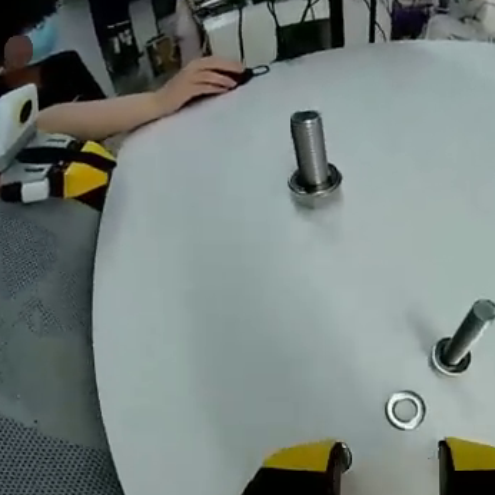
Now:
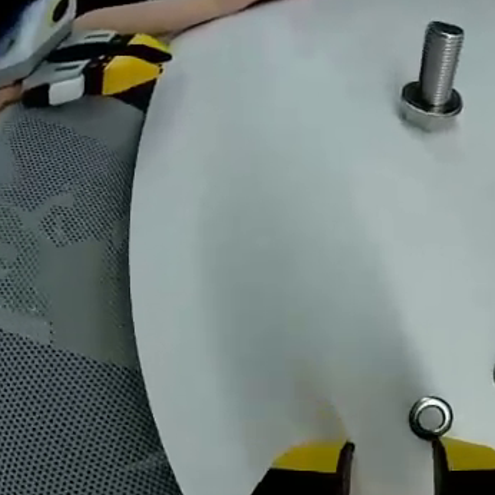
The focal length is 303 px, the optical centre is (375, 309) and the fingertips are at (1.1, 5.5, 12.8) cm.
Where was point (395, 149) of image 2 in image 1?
[287, 230]
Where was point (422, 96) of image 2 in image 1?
[305, 180]
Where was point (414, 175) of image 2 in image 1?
[302, 249]
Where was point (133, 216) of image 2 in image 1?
[95, 305]
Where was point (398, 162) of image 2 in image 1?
[289, 240]
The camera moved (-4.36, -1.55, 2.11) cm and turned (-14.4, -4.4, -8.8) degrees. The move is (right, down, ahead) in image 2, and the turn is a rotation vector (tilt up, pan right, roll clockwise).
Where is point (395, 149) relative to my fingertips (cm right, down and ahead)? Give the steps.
Match in image 1: (287, 230)
Lens distortion: too large to triangulate
Depth by eye: about 15.5 cm
Right of the camera: about 1.2 cm
Down from the camera: about -9.1 cm
Offset = (right, down, depth) - fingertips = (1.2, -9.1, 15.5) - (1.1, 5.5, 12.8) = (0.1, -14.6, 2.7) cm
Between the fingers? no
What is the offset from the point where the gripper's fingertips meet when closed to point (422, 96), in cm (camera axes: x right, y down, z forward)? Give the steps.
Match in image 1: (305, 180)
Lens distortion: too large to triangulate
Depth by eye: about 14.0 cm
Right of the camera: about 2.7 cm
Down from the camera: about -12.1 cm
Offset = (right, down, depth) - fingertips = (2.7, -12.1, 14.0) - (1.1, 5.5, 12.8) = (1.6, -17.6, 1.2) cm
Between the fingers? no
